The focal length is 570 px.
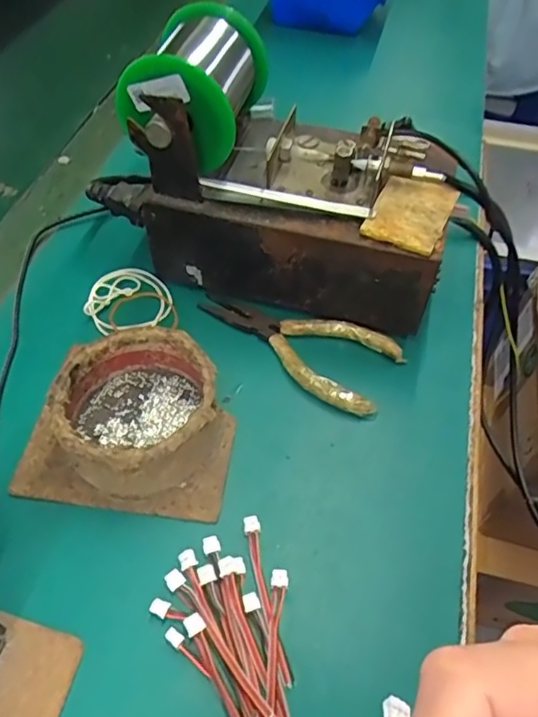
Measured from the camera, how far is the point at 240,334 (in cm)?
36.4

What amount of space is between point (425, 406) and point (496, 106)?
54.55 inches

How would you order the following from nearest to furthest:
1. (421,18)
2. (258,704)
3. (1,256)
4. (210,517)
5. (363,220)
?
(258,704) < (210,517) < (363,220) < (1,256) < (421,18)

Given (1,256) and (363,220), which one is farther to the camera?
(1,256)

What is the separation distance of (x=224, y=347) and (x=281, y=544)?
0.414 feet

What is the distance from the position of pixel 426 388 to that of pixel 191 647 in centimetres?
19.4

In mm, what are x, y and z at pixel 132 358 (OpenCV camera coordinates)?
(-79, 0, 333)

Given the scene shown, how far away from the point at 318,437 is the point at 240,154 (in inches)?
7.30

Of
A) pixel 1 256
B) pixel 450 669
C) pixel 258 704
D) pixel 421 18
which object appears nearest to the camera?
pixel 450 669

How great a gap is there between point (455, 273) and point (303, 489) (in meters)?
0.20

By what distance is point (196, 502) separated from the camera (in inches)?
11.60

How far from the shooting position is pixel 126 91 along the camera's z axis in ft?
1.02

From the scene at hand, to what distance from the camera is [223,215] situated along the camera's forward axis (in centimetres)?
33.3

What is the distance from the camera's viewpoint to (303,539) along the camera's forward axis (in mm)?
289

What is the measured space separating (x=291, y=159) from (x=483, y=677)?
298mm

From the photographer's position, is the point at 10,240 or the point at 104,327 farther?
the point at 10,240

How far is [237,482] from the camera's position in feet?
0.99

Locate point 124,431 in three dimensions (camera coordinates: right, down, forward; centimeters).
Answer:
(-7.9, 4.0, 31.6)

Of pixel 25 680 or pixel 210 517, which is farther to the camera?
pixel 210 517

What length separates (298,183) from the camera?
347 millimetres

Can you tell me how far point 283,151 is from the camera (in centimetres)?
34.2

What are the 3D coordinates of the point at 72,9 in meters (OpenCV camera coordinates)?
(-0.240, -0.424, 0.689)

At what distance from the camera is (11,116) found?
0.63m
